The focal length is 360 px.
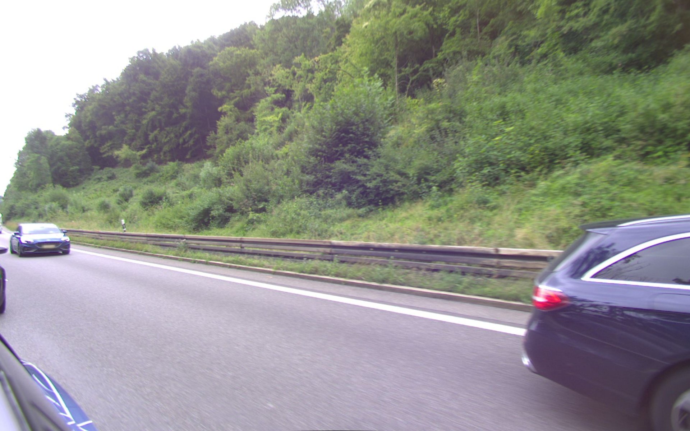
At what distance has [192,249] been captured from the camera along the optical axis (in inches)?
535

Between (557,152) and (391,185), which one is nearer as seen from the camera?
(557,152)

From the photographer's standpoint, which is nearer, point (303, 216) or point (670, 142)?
point (670, 142)

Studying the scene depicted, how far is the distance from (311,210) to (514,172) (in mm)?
7038

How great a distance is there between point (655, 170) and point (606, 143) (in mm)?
1450

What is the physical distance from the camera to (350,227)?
12.0 m

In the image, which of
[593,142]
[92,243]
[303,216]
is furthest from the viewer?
[92,243]

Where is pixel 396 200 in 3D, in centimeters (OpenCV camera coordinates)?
(203, -45, 1268)

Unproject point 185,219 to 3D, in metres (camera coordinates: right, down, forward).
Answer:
(-9.25, 0.32, 21.51)

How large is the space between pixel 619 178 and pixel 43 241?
22.5 meters

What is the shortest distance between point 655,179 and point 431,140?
8.18m

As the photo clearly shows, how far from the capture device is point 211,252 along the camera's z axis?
12784 mm

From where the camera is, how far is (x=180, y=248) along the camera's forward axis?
45.5 feet

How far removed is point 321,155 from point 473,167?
7823mm

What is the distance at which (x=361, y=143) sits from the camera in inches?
574

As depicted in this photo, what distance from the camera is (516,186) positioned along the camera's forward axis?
9174mm

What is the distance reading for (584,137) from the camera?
8.92m

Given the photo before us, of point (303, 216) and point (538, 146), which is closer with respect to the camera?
point (538, 146)

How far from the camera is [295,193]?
54.7 ft

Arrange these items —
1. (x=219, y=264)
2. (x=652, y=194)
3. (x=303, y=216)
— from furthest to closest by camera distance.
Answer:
(x=303, y=216), (x=219, y=264), (x=652, y=194)

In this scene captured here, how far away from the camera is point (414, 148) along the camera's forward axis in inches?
539

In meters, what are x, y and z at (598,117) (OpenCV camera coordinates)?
(6.30, -2.29, 8.72)

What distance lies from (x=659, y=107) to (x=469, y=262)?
18.8 feet
